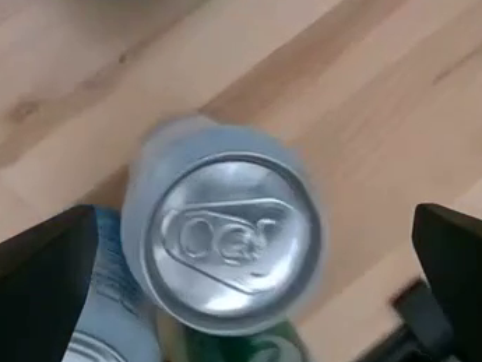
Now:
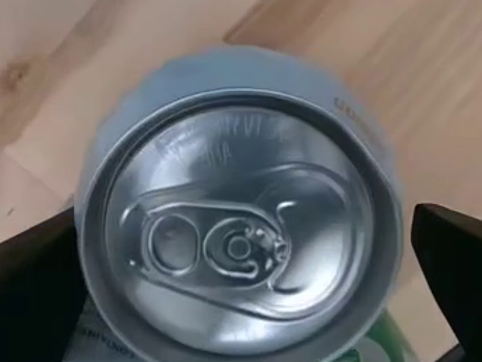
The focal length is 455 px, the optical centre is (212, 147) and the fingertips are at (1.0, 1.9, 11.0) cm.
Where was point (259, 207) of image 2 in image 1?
[249, 222]
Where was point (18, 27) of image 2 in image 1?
[36, 74]
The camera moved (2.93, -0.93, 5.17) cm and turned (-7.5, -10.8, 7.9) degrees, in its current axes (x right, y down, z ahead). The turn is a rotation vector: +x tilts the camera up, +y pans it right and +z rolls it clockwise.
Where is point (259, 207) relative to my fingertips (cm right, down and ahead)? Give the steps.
Match in image 1: (249, 222)
Lens distortion: small
Without the rotation = (249, 222) rotated by (7.5, 10.8, -7.9) degrees = (343, 151)
Disparity in x = 343 - 259 = 84 px
Pixels from centre = 343 - 212 = 131 px
Depth = (focal length * move right - pixels from centre * move ahead) / disparity = (455 * 2.93 - 131 * 5.17) / 84 = (1333.15 - 677.27) / 84 = 655.88 / 84 = 7.8 cm
Right of the camera = (x - centre x) * depth / focal length = (259 - 212) * 7.8 / 455 = 0.8 cm
Down from the camera = (y - centre y) * depth / focal length = (207 - 147) * 7.8 / 455 = 1.0 cm
Offset = (right, down, depth) - fingertips = (0.8, 1.0, 7.8) - (1.0, 1.9, 11.0) = (-0.2, -0.9, -3.2) cm
Is that point where the fingertips would close? no
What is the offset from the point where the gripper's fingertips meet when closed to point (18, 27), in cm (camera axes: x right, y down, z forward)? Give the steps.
Match in image 1: (36, 74)
Lens distortion: small
Without the rotation = (36, 74) rotated by (7.5, 10.8, -7.9) degrees = (114, 36)
Disparity in x = 114 - 18 = 96 px
Pixels from centre = 114 - 212 = -98 px
Depth = (focal length * move right - pixels from centre * move ahead) / disparity = (455 * 2.93 - (-98) * 5.17) / 96 = (1333.15 - (-506.66)) / 96 = 1839.81 / 96 = 19.2 cm
Right of the camera = (x - centre x) * depth / focal length = (18 - 212) * 19.2 / 455 = -8.2 cm
Down from the camera = (y - centre y) * depth / focal length = (27 - 147) * 19.2 / 455 = -5.1 cm
Offset = (right, down, depth) - fingertips = (-8.2, -5.1, 19.2) - (1.0, 1.9, 11.0) = (-9.2, -7.0, 8.2) cm
Is that point where the fingertips would close? no
